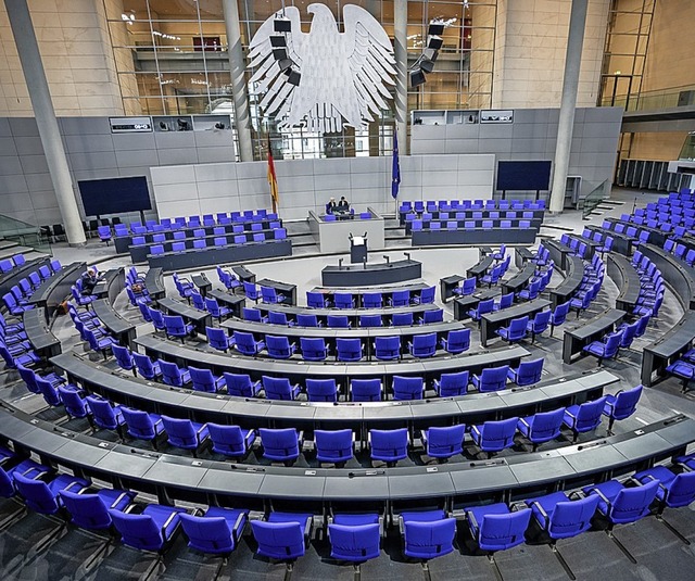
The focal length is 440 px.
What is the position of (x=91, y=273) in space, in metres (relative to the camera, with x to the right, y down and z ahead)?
(-7.82, -0.53, 13.52)

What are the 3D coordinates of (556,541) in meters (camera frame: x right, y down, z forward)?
(2.43, 2.91, 5.14)

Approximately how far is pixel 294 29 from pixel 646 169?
23746mm

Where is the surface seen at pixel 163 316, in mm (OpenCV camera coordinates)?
(-4470, 633, 10742)

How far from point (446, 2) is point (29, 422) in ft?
87.8

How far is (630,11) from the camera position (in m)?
27.5

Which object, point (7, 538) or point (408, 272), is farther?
point (408, 272)

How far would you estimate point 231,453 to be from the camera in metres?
6.26

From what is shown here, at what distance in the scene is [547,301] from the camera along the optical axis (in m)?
10.9

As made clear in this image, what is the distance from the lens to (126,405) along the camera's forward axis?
7.69 metres

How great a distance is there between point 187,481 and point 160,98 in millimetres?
24985

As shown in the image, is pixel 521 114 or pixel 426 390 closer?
pixel 426 390

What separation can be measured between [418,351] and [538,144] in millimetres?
20464

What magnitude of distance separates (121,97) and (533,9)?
74.8 ft

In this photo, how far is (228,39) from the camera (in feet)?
69.7

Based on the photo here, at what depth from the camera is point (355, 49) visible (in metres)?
21.3

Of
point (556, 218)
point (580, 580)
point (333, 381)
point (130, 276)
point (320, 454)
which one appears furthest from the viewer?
point (556, 218)

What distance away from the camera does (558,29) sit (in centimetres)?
2528

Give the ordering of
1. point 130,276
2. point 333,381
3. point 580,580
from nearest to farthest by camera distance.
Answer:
point 580,580, point 333,381, point 130,276

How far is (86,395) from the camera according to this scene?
7.91 meters

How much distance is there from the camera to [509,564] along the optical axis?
4895 millimetres

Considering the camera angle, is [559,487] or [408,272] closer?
[559,487]

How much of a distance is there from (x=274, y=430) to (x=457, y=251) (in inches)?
563
